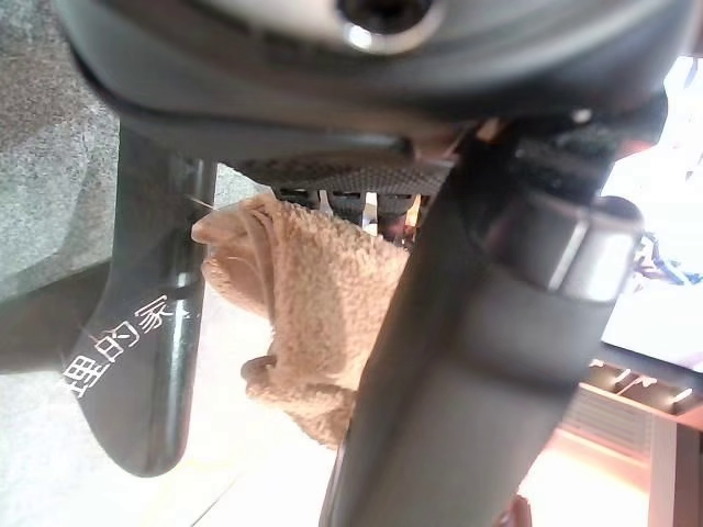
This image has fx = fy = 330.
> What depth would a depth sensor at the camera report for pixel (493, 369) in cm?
about 7.0 centimeters
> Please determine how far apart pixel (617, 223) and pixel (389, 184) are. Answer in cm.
about 5.1 centimeters
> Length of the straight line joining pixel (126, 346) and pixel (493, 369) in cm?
about 27.7 centimeters
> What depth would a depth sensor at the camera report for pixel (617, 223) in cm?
about 5.4 centimeters
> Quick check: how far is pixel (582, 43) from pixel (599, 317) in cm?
about 4.6 centimeters
